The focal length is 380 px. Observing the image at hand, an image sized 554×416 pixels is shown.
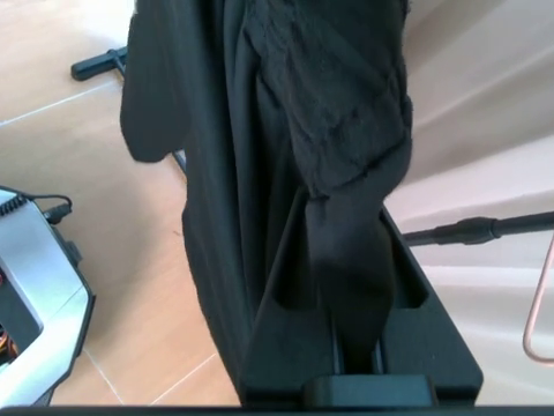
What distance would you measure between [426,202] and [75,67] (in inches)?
39.37

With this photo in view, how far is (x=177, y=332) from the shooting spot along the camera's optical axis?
104.4 cm

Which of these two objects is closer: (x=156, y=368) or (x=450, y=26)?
(x=450, y=26)

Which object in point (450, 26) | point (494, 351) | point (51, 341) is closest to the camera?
point (450, 26)

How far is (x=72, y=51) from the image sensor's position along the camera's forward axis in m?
1.07

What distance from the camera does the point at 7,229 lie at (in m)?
0.74

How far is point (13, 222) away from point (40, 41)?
22.97 inches

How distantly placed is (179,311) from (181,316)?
1.4 cm

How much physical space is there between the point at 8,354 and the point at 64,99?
0.64 m

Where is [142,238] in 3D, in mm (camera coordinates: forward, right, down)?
(1053, -367, 84)

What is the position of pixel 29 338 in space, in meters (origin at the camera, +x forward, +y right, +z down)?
(0.726, -0.461, 0.243)

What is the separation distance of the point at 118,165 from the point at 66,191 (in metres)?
0.14

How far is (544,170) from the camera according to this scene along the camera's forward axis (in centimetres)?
58.7

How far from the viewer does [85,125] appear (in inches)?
41.45

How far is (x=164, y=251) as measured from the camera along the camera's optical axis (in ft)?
3.50

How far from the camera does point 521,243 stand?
66.6 centimetres

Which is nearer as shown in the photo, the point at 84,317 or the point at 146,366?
the point at 84,317

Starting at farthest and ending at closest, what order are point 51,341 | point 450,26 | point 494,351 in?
point 494,351
point 51,341
point 450,26

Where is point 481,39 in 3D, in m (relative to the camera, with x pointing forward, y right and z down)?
(0.557, 0.321, -0.264)

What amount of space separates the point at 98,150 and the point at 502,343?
45.74 inches

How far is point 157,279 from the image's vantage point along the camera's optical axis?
1.05 metres

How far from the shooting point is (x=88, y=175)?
1.03 m

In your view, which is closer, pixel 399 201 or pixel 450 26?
pixel 450 26
